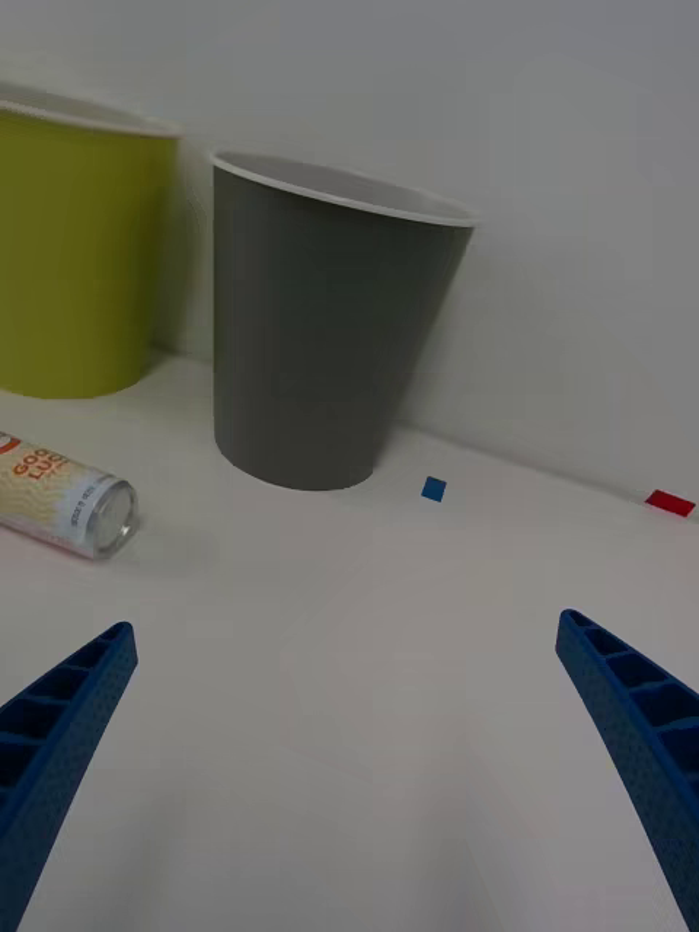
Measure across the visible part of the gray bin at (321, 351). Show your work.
Real span ≈ 28.4 cm
Edge pixels: (271, 483), (349, 172)
Span in the image = √((349 - 271)² + (483 - 172)²) = 321 px
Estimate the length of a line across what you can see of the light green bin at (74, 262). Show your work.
Real span ≈ 27.7 cm
Edge pixels: (89, 102), (89, 396)
Span in the image = 396 - 102 = 294 px
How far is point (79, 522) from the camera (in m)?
0.335
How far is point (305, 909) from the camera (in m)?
0.232
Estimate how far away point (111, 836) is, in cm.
23.8
